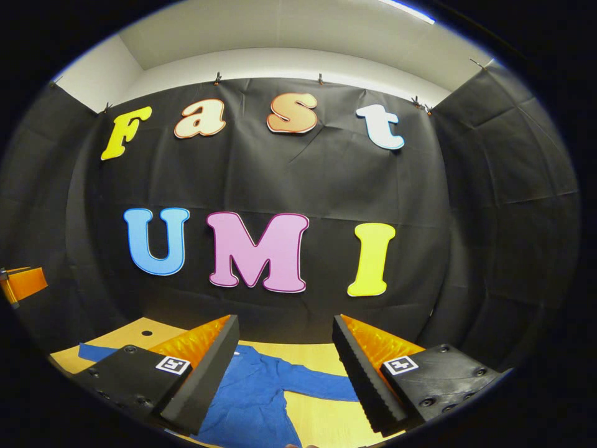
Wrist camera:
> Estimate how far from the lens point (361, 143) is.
0.668 m
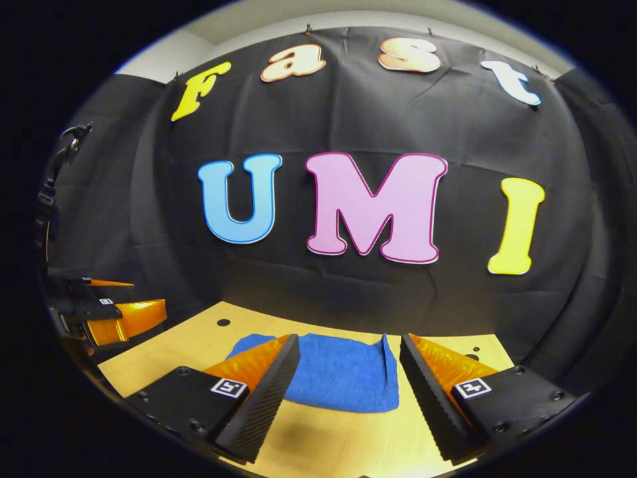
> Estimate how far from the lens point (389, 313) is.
0.589 m
